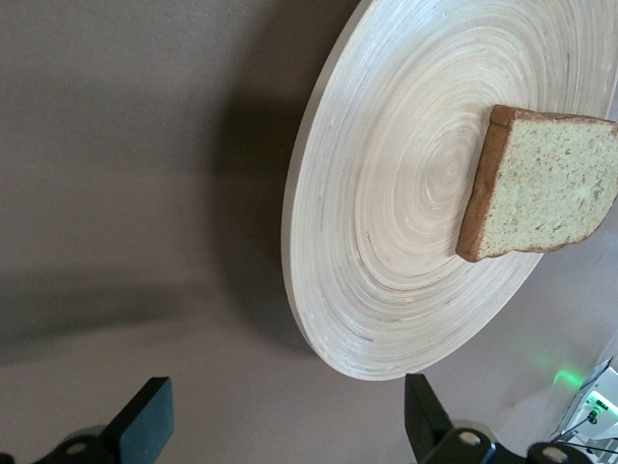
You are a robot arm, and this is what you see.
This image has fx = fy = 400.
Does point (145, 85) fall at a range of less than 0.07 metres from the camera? No
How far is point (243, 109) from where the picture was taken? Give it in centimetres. Approximately 17.8 centimetres
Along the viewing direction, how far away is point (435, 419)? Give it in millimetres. Approximately 115 millimetres
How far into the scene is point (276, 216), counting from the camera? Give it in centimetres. Approximately 21.6 centimetres
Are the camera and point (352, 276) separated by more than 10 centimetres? Yes
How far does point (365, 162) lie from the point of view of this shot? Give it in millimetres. Approximately 215 millimetres
